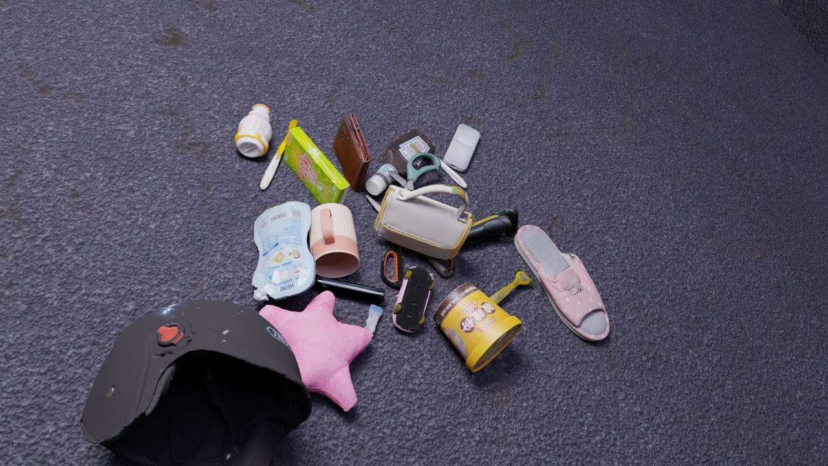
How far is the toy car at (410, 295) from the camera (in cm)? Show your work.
Edge pixels: (423, 268), (403, 331)
Actual size ≈ 11.6 cm
Size in the image = √((423 - 403)² + (331 - 268)²) = 66 px
Focal length ≈ 590 px
Depth = focal length × actual size / size in the image = 590 × 11.6 / 66 = 103.7 cm
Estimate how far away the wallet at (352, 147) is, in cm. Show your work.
Edge pixels: (340, 123), (364, 188)
Actual size ≈ 13.2 cm
Size in the image = √((364 - 340)² + (188 - 123)²) = 69 px
Depth = focal length × actual size / size in the image = 590 × 13.2 / 69 = 112.9 cm
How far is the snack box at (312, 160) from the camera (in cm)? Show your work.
Edge pixels: (287, 139), (342, 202)
Actual size ≈ 15.6 cm
Size in the image = √((342 - 287)² + (202 - 139)²) = 84 px
Depth = focal length × actual size / size in the image = 590 × 15.6 / 84 = 109.6 cm
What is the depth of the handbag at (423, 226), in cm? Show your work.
Edge pixels: (374, 223), (472, 223)
Actual size ≈ 17.3 cm
Size in the image = 472 - 374 = 98 px
Depth = focal length × actual size / size in the image = 590 × 17.3 / 98 = 104.2 cm
